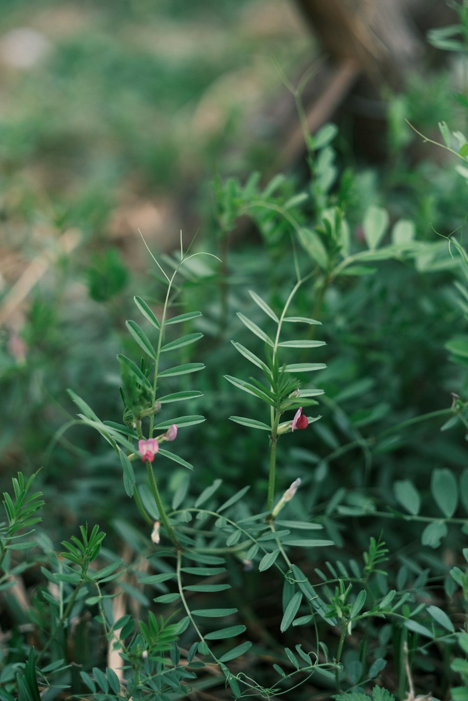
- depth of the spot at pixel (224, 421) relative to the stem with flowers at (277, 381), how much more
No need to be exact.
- It's 16 cm farther away.
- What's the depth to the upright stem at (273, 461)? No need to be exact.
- 37 cm, roughly.
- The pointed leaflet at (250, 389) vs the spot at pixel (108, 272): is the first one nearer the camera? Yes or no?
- yes
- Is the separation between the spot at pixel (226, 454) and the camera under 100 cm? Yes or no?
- yes
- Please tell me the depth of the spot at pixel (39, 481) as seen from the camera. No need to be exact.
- 52 cm from the camera.
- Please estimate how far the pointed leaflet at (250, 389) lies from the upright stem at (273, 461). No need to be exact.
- The distance is about 3 cm.
